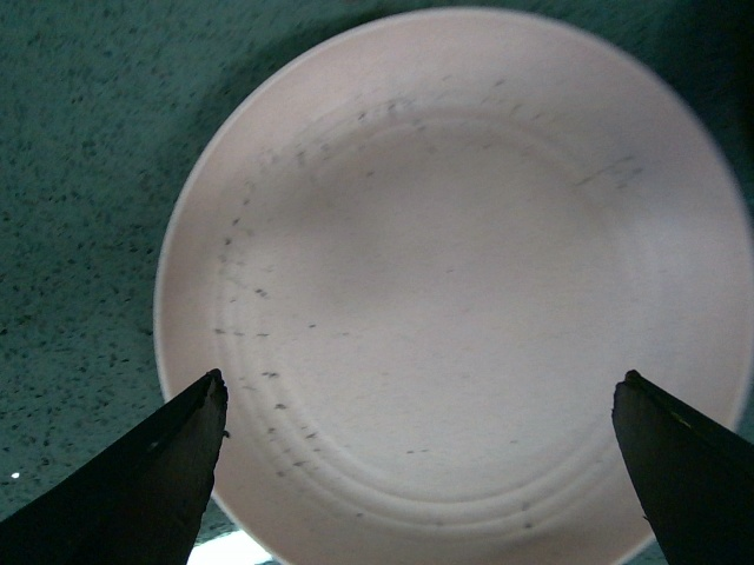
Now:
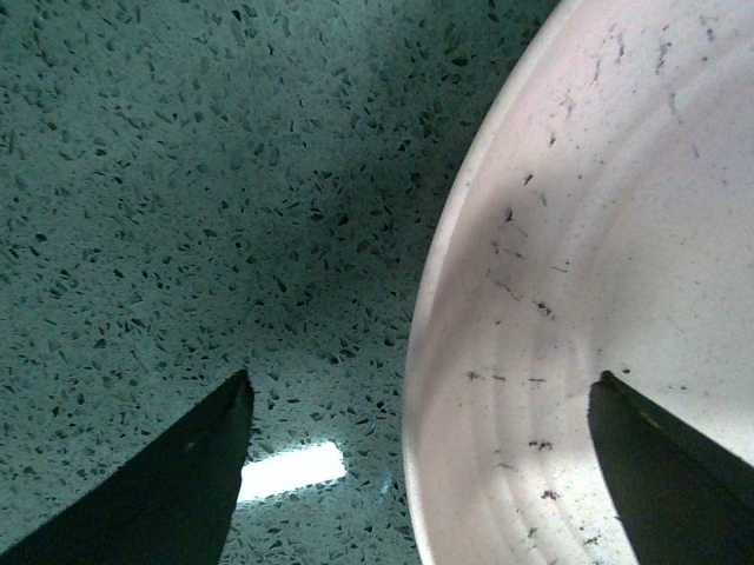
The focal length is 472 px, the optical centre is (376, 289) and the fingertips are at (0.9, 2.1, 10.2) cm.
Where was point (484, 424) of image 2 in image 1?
[231, 361]
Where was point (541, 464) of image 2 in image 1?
[272, 387]
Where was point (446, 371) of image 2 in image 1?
[196, 326]
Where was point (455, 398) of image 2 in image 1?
[206, 343]
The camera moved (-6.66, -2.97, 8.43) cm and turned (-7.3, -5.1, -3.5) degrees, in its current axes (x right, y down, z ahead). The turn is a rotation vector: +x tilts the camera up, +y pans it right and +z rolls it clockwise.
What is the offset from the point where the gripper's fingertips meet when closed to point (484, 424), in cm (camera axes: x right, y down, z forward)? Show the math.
In image 1: (231, 361)
Lens distortion: small
Corrected for the turn = (231, 361) rotated by (7.3, 5.1, 3.5) degrees = (275, 292)
Disparity in x = 275 - 484 = -209 px
Pixels from centre = 275 - 376 = -101 px
Depth = (focal length × move right - pixels from centre × move ahead) / disparity = (472 × (-6.66) - (-101) × 8.43) / (-209) = (-3143.52 - (-851.43)) / (-209) = -2292.09 / (-209) = 11.0 cm
Right of the camera = (x - centre x) × depth / focal length = (484 - 376) × 11.0 / 472 = 2.5 cm
Down from the camera = (y - centre y) × depth / focal length = (424 - 289) × 11.0 / 472 = 3.1 cm
Offset = (right, down, depth) - fingertips = (2.5, 3.1, 11.0) - (0.9, 2.1, 10.2) = (1.6, 1.0, 0.8) cm
Between the fingers? maybe
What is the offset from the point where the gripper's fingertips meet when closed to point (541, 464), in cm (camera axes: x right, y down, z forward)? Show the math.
In image 1: (272, 387)
Lens distortion: small
Corrected for the turn = (272, 387) rotated by (7.3, 5.1, 3.5) degrees = (313, 320)
Disparity in x = 313 - 541 = -228 px
Pixels from centre = 313 - 376 = -63 px
Depth = (focal length × move right - pixels from centre × move ahead) / disparity = (472 × (-6.66) - (-63) × 8.43) / (-228) = (-3143.52 - (-531.09)) / (-228) = -2612.43 / (-228) = 11.5 cm
Right of the camera = (x - centre x) × depth / focal length = (541 - 376) × 11.5 / 472 = 4.0 cm
Down from the camera = (y - centre y) × depth / focal length = (464 - 289) × 11.5 / 472 = 4.3 cm
Offset = (right, down, depth) - fingertips = (4.0, 4.3, 11.5) - (0.9, 2.1, 10.2) = (3.1, 2.2, 1.3) cm
Between the fingers? no
